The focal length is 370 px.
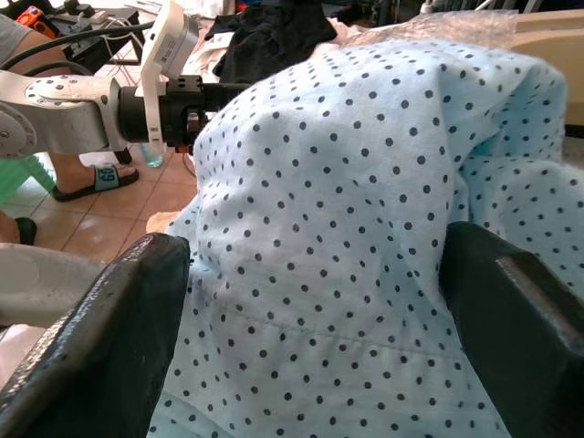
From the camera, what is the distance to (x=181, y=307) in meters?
0.095

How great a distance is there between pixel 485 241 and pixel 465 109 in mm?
36

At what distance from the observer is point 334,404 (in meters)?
0.095

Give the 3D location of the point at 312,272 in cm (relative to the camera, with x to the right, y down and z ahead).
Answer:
(0.5, 1.4, 9.4)

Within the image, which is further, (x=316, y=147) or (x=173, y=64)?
(x=173, y=64)

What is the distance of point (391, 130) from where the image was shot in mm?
88

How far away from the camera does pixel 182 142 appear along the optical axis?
0.921 ft

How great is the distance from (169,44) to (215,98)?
1.85 inches

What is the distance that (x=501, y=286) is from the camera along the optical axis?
69 millimetres

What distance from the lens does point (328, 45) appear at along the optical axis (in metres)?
0.611

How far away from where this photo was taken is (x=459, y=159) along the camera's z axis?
3.88 inches

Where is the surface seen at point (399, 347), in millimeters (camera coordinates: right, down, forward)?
(27, 34, 97)

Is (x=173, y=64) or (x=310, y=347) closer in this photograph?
(x=310, y=347)

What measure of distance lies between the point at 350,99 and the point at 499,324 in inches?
2.37

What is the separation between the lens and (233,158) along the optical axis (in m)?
0.104

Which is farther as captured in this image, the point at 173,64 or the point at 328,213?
the point at 173,64

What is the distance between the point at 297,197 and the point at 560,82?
0.264 feet

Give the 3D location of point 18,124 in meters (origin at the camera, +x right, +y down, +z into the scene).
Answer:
(-0.190, -0.063, 0.257)

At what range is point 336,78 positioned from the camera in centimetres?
9.8

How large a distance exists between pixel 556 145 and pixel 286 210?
0.281 ft

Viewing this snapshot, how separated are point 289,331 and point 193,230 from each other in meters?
0.045
